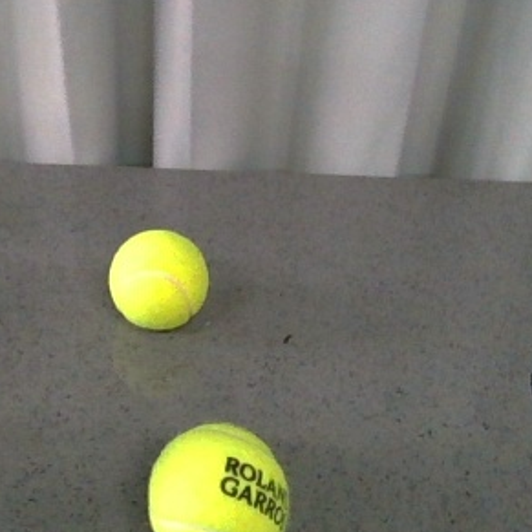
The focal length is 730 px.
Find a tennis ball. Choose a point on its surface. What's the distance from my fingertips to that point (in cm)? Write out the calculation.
Where the fingertips would meet: pixel (217, 337), depth ≈ 10.0 cm
Tennis ball: pixel (218, 492), depth ≈ 32.9 cm
Forward = object depth − fingertip depth = 32.9 − 10.0 = 22.9 cm
Right of the fingertips ≈ 1.9 cm
Down from the fingertips ≈ 12.2 cm
Total distance = √(forward² + right² + down²) = √(22.9² + 1.9² + 12.2²) = 26.0 cm
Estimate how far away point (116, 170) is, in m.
0.708
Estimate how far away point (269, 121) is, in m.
0.713
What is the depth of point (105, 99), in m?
0.694
